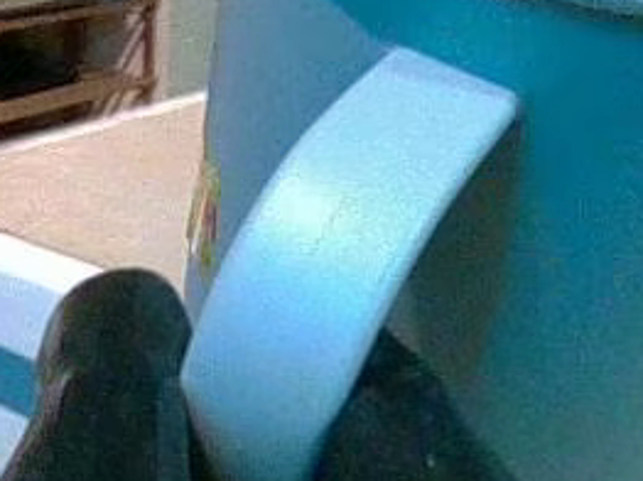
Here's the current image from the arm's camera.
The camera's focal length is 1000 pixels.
Q1. In terms of distance from the camera, by what margin does the point at (580, 342) exceed the point at (327, 408) in centimeters? A rough figure will do. Digits only.
A1. 4

Q2. Does the camera see the point at (413, 438) from a shorter distance than the point at (612, 359)?
A2. Yes

Q3. I'd like the distance from the camera to the point at (411, 388). Answer in centimeters. A rough figure will do. Digits only.
A3. 8

Q4. Estimate the camera's range to the point at (489, 146). Answer in centimeters. A rough figure will do. Digits only.
A4. 9

